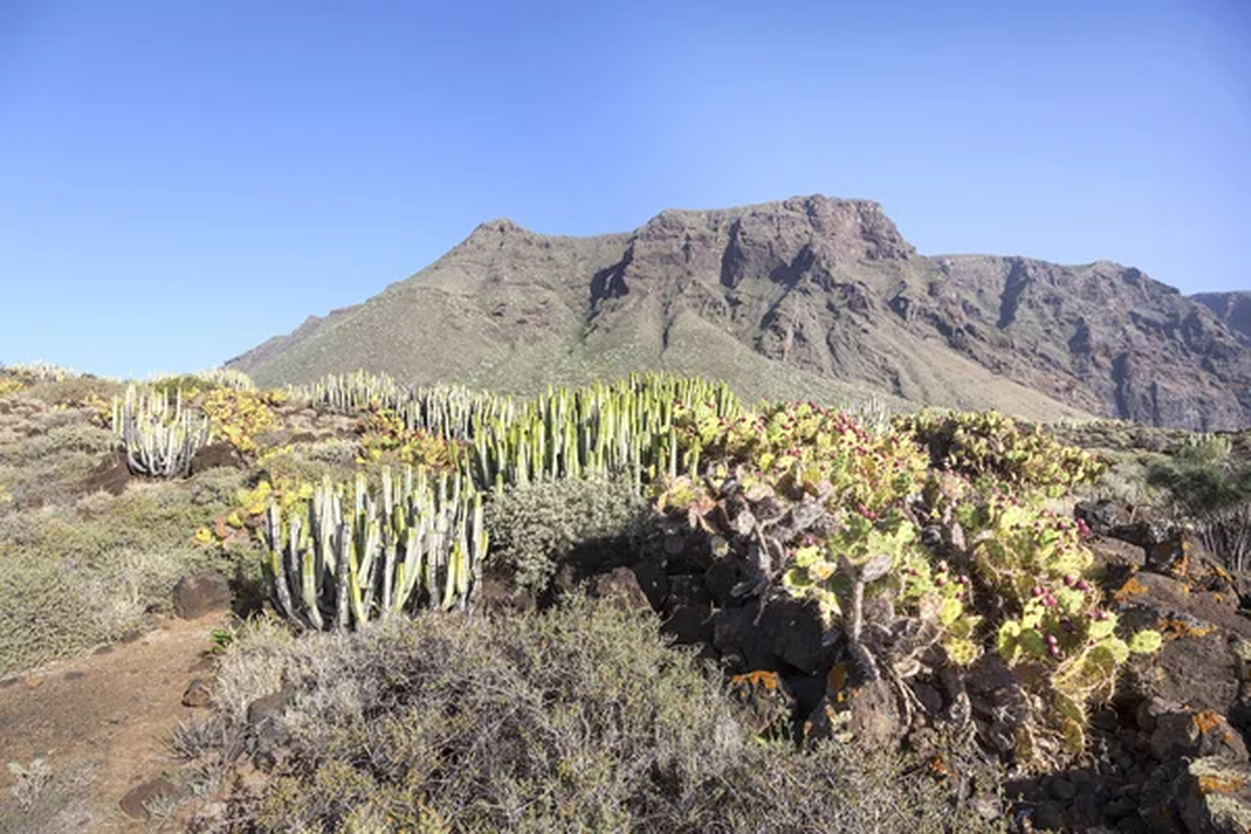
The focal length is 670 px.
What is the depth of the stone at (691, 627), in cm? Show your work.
Edge pixels: (661, 627), (714, 627)
Physical span ≈ 36.7 cm
Span in pixels = 714 − 661 = 53 px
Distance = focal length × physical span ÷ span in pixels = 670 × 36.7 ÷ 53 = 463.9 cm
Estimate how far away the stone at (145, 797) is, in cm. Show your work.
Edge pixels: (126, 814), (172, 780)
Physical span ≈ 30.9 cm
Span in pixels = √((172 − 126)² + (814 − 780)²) = 57 px
Distance = focal length × physical span ÷ span in pixels = 670 × 30.9 ÷ 57 = 363.2 cm
